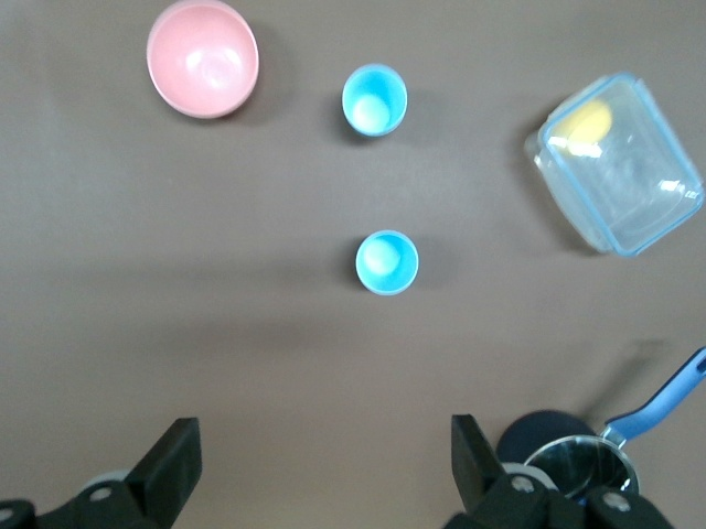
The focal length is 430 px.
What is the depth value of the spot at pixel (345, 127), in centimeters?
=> 57.3 centimeters
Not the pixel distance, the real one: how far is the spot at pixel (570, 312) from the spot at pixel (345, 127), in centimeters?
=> 41.2 centimeters
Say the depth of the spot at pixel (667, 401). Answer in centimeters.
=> 54.2 centimeters
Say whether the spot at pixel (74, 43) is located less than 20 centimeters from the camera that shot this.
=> no
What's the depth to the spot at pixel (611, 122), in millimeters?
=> 533 millimeters
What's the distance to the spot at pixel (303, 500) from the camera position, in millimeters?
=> 642 millimeters
